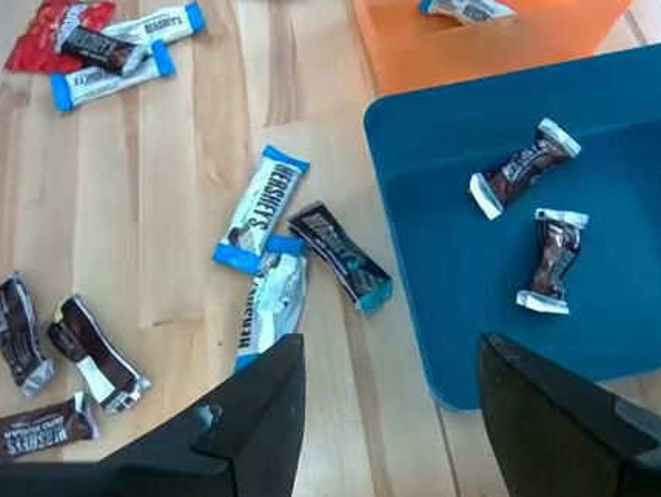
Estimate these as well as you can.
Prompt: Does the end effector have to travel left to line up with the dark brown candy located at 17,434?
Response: yes

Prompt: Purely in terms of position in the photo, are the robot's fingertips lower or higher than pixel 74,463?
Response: higher

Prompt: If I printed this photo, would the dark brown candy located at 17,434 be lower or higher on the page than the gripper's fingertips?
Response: lower

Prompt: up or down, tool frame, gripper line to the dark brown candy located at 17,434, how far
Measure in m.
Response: down: 0.13 m

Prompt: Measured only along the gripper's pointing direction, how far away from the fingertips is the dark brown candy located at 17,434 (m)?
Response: about 0.14 m

